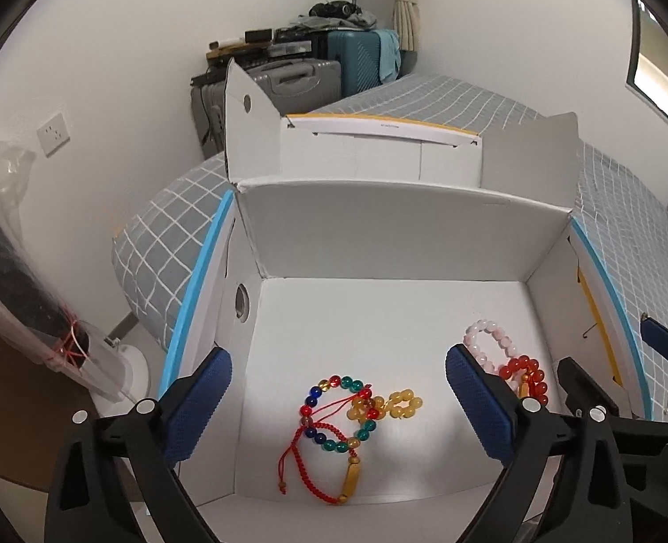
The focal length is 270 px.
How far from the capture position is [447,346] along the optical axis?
242 mm

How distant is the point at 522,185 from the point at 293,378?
36.9 centimetres

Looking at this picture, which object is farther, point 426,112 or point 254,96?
point 426,112

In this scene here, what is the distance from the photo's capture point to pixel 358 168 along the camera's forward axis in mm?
409

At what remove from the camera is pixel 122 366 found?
0.676 m

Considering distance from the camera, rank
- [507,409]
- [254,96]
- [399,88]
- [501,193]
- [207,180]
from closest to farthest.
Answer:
[507,409]
[501,193]
[254,96]
[207,180]
[399,88]

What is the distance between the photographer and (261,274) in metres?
0.283

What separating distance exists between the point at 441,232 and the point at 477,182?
262 millimetres

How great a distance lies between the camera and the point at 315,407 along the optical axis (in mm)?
208

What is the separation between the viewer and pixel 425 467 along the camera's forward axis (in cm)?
17.2

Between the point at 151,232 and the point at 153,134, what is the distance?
0.519 metres

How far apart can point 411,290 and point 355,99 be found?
0.705 m

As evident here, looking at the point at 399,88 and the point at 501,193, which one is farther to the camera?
the point at 399,88

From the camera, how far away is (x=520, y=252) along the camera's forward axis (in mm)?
251

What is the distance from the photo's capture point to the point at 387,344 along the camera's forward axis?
246 mm

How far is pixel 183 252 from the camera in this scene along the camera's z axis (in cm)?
31.6

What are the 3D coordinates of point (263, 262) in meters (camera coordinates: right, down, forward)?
(-0.072, -0.009, 0.272)

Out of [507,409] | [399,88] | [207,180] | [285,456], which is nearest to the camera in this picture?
[507,409]

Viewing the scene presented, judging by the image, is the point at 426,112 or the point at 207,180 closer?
the point at 207,180

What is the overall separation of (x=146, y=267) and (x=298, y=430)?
0.292 metres

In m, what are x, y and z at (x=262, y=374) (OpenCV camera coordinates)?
(-0.065, 0.092, 0.228)

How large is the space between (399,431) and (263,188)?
0.743 ft

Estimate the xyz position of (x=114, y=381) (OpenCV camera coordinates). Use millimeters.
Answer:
(-714, 349, 610)
